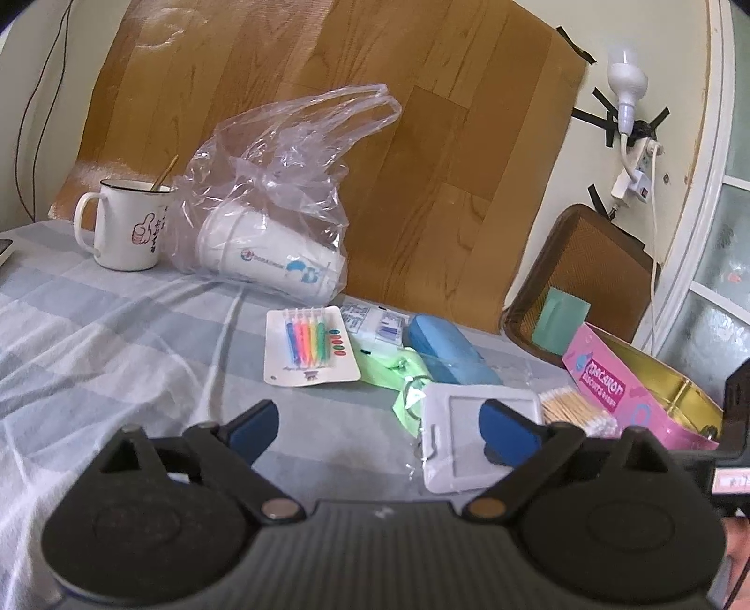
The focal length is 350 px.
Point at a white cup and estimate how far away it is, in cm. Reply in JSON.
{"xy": [240, 242], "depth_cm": 33.3}
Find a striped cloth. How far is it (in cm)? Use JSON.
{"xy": [162, 350], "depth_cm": 21.1}
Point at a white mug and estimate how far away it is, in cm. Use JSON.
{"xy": [131, 212], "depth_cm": 27.1}
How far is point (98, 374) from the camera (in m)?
0.161
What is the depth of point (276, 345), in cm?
27.8
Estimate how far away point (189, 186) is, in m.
0.311
